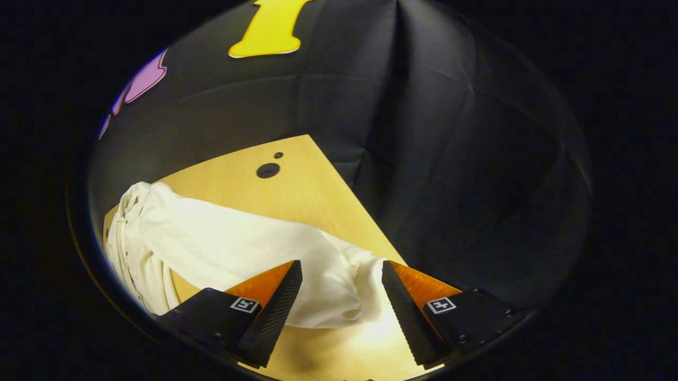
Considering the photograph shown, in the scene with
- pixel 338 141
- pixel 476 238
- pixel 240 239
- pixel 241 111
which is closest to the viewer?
pixel 240 239

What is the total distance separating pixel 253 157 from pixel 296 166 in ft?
0.431

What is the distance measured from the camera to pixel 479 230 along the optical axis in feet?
1.196

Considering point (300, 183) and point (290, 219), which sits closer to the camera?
point (290, 219)

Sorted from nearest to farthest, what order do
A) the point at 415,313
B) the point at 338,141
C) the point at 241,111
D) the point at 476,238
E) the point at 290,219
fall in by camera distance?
the point at 415,313 → the point at 290,219 → the point at 241,111 → the point at 476,238 → the point at 338,141

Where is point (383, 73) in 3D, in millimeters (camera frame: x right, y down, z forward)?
(142, -450, 405)

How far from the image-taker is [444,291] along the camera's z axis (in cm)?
7.6

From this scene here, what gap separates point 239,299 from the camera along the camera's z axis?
0.209ft

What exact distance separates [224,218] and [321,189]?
0.639 ft

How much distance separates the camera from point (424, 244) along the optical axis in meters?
0.550

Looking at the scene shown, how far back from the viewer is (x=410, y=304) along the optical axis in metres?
0.071

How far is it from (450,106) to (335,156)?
0.445 metres

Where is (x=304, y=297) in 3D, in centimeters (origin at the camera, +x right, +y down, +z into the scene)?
(-4.4, 14.1, 16.8)

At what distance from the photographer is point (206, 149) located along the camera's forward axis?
35.2cm

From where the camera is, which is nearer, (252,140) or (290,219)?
(290,219)

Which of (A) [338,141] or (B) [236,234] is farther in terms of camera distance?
(A) [338,141]

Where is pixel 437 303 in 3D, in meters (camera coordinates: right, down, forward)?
(0.051, 0.065, 0.060)

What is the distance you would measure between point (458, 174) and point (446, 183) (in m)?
0.050

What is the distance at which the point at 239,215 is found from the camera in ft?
0.830

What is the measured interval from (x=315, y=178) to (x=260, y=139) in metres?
0.249

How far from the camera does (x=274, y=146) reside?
0.438m

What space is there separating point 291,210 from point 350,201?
10.9 centimetres

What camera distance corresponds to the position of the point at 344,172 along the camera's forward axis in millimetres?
688
